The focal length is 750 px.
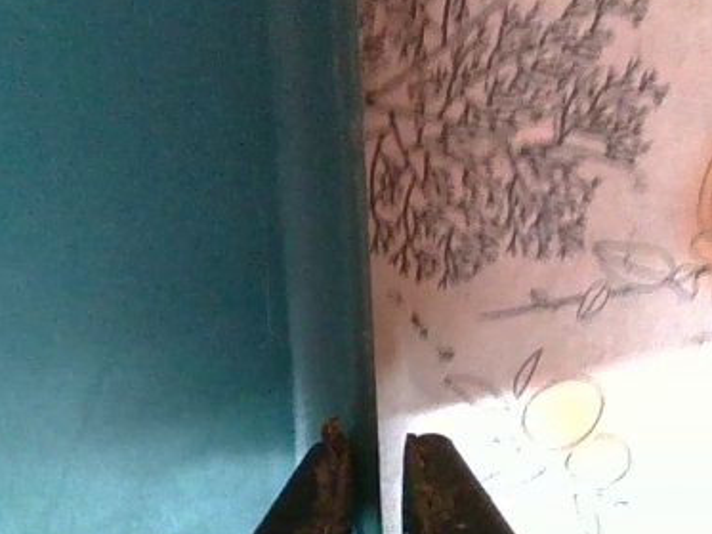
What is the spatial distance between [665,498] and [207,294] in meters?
0.075

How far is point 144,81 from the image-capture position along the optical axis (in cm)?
9.6

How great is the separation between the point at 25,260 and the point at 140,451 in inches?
1.25

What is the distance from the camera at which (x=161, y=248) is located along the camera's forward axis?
101 millimetres

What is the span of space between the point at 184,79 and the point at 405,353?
0.157 feet

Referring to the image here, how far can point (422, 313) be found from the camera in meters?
0.104

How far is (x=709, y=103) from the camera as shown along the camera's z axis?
9.7 cm

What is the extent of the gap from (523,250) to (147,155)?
0.052 m

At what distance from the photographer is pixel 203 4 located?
0.093 metres

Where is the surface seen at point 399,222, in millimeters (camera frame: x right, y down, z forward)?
(6, -6, 100)

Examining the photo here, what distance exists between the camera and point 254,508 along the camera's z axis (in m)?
0.113

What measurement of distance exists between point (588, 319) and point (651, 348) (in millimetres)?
11

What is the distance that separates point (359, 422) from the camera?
11.0 centimetres

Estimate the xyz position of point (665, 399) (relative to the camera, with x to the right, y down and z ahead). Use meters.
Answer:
(0.045, 0.019, 0.109)

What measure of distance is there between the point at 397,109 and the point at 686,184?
0.041m

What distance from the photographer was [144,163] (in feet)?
0.322

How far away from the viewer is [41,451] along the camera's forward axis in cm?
11.1

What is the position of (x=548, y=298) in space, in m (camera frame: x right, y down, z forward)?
(0.027, 0.004, 0.104)
